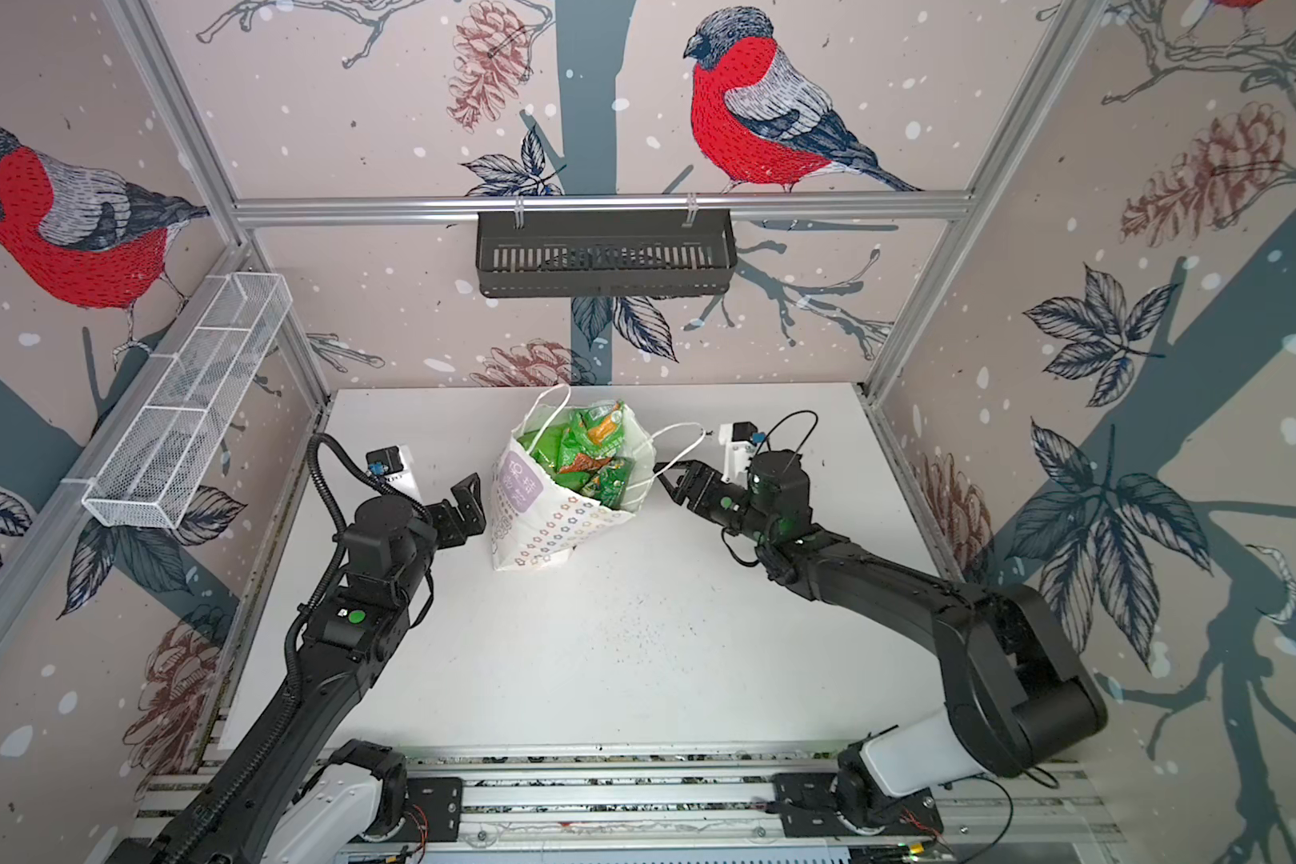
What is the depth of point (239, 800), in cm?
42.7
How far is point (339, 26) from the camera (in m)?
0.777
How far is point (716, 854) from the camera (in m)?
0.721
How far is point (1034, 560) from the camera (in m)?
0.833
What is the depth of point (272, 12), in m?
0.763
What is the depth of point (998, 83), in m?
0.823
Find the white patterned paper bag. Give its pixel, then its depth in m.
(563, 472), 0.870 m
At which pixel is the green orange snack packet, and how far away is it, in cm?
(598, 434), 88.4 cm
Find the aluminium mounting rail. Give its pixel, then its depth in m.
(166, 803), 0.771 m
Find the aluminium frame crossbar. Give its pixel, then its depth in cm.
(254, 209), 93.5 cm
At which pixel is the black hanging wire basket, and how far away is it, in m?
(559, 254), 1.076 m
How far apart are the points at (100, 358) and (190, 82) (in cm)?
41.7
